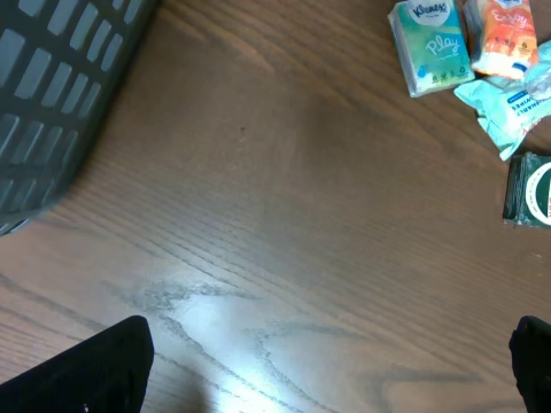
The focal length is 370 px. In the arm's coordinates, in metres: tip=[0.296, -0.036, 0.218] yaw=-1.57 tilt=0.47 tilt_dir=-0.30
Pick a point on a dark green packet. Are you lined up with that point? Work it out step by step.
Dark green packet: pixel (546, 181)
Going straight down, the gripper lands at: (288, 243)
Error right in the image ≈ 0.221 m
Error up in the image ≈ 0.055 m
Image right, in the arm's axes = (cos(yaw), sin(yaw)) = (cos(-1.57), sin(-1.57)) = (0.001, -1.000)
Image up, in the arm's axes = (-sin(yaw), cos(yaw)) = (1.000, 0.001)
Move = error right × image right + error up × image up = 0.221 × (0.001, -1.000) + 0.055 × (1.000, 0.001) = (0.055, -0.221) m
Goal = tip + move = (0.296, -0.036) + (0.055, -0.221) = (0.351, -0.257) m
Distance to move = √(0.055² + (-0.221)²) = 0.228 m
Lined up (within 0.02 m)? 0.228 ≥ 0.02, so no
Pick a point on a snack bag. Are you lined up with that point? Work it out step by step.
Snack bag: pixel (501, 24)
Going straight down, the gripper lands at: (288, 243)
Error right in the image ≈ 0.160 m
Error up in the image ≈ 0.175 m
Image right, in the arm's axes = (cos(yaw), sin(yaw)) = (cos(-1.57), sin(-1.57)) = (0.001, -1.000)
Image up, in the arm's axes = (-sin(yaw), cos(yaw)) = (1.000, 0.001)
Move = error right × image right + error up × image up = 0.160 × (0.001, -1.000) + 0.175 × (1.000, 0.001) = (0.175, -0.160) m
Goal = tip + move = (0.296, -0.036) + (0.175, -0.160) = (0.471, -0.196) m
Distance to move = √(0.175² + (-0.160)²) = 0.237 m
Lined up (within 0.02 m)? 0.237 ≥ 0.02, so no
